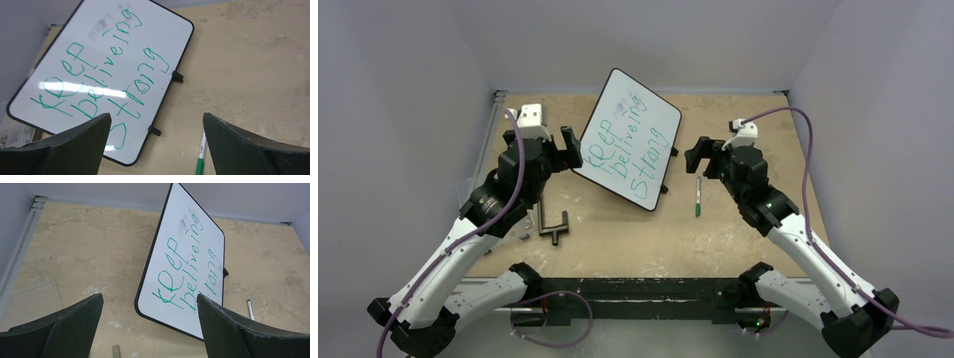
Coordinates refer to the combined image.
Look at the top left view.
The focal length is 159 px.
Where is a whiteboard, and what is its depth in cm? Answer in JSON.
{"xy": [106, 40], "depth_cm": 39.4}
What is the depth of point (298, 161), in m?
0.051
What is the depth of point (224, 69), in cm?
41.0
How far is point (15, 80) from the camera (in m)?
0.671
